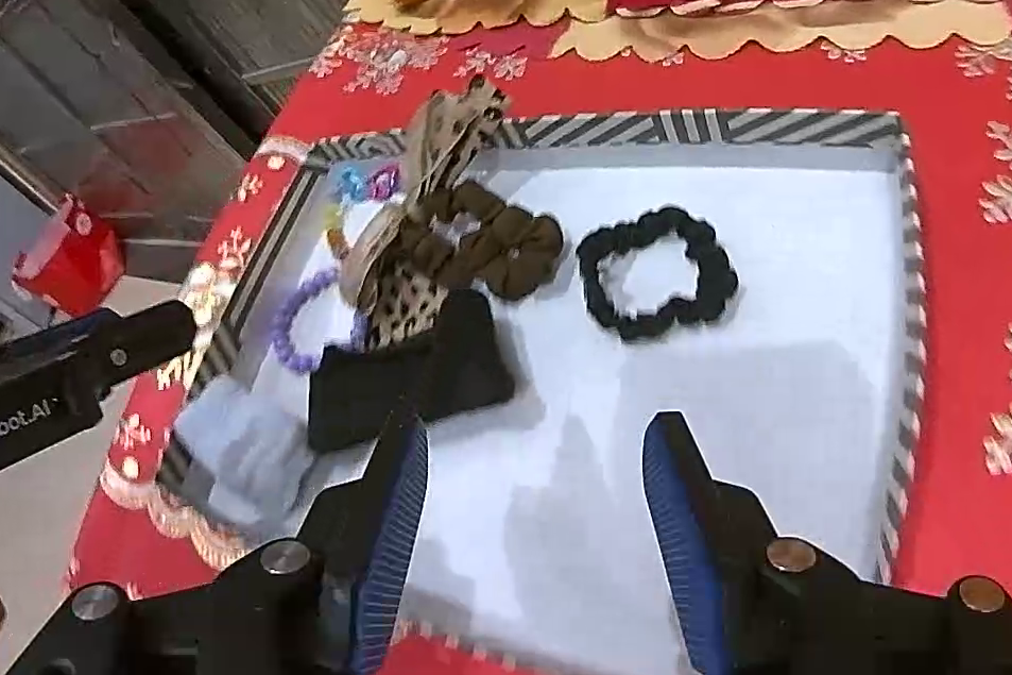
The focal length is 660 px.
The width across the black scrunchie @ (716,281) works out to 2.4 inches.
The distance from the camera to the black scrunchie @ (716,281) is 10.1 inches.
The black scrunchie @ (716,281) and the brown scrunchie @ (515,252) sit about 3.6 inches from each other.
